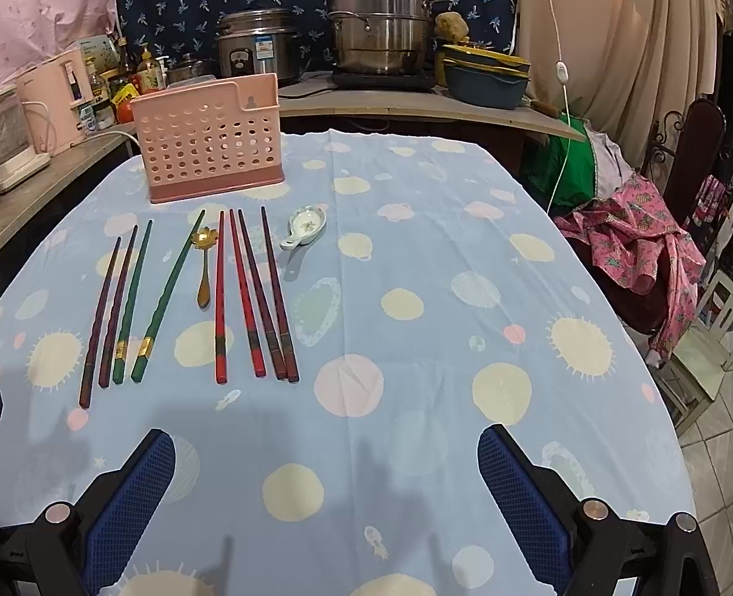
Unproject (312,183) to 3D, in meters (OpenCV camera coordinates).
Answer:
(-0.068, -0.151, 0.473)

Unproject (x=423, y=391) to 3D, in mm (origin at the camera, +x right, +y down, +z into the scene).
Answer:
(38, 61, 241)

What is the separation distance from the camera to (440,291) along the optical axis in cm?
31.6

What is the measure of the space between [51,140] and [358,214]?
77.5 centimetres

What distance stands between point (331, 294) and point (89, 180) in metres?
0.609

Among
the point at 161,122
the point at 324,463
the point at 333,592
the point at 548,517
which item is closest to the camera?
the point at 548,517

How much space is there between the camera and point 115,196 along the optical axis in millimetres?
454

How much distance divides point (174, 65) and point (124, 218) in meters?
1.143

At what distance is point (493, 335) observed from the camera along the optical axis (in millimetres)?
282

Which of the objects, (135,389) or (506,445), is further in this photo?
(135,389)

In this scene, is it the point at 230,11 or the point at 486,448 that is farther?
the point at 230,11

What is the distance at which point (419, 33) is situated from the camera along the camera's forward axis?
0.829m

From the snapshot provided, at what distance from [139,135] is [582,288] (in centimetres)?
53.4

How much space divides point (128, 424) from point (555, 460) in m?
0.284

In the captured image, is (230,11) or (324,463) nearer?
(324,463)

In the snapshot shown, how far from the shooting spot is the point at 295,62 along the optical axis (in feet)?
3.222

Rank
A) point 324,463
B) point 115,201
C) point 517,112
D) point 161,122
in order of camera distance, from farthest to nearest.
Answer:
point 517,112, point 115,201, point 161,122, point 324,463

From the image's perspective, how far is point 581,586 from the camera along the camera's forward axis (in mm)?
44

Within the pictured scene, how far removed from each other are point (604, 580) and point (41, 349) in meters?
0.391

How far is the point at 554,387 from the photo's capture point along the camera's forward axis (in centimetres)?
24.6

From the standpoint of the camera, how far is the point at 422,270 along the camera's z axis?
1.102ft

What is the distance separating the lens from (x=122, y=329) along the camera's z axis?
0.865 ft

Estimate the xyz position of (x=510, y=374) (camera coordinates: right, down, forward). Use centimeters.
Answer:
(10.5, 5.3, 25.4)
